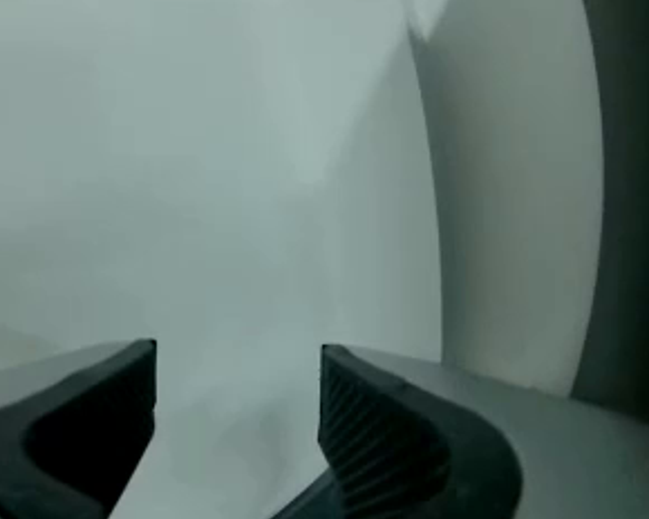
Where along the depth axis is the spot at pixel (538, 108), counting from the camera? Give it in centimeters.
32.2 centimeters
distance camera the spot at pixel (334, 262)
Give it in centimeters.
45.2 centimeters
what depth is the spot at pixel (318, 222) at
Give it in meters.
0.432 meters
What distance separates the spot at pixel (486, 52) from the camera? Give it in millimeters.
320 millimeters
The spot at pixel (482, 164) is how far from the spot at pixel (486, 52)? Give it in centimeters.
12.4 centimeters
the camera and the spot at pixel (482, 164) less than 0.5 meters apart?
yes
